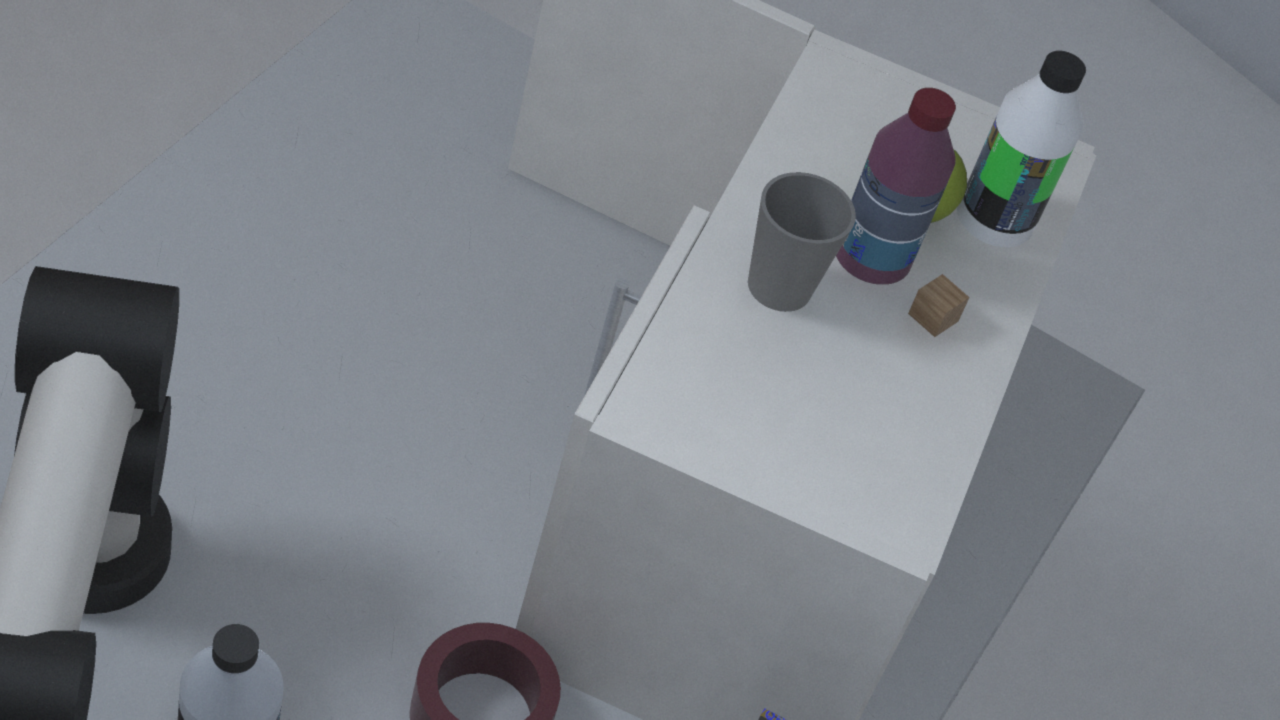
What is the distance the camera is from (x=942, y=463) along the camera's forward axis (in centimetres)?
148.5

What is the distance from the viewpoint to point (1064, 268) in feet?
10.41

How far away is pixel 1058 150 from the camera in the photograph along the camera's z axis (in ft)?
5.11

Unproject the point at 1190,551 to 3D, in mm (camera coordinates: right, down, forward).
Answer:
(726, 253, 2875)

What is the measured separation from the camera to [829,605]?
58.00 inches

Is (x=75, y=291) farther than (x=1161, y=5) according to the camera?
No

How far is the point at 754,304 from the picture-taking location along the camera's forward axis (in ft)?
5.07

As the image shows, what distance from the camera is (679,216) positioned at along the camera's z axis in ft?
6.38

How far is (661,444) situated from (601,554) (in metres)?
0.12

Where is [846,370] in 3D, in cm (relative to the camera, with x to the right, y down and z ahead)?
(14.4, 0.7, 152.3)

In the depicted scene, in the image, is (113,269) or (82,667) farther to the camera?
(113,269)

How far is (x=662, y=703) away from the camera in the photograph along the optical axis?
1628 mm

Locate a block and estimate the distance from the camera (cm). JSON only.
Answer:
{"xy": [938, 305], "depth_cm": 154.3}

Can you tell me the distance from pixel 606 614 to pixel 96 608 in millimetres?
379

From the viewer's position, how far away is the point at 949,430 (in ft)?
4.94

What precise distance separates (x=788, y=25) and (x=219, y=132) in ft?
1.78

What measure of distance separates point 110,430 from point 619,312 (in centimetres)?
40.8

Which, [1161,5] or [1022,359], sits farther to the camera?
[1161,5]
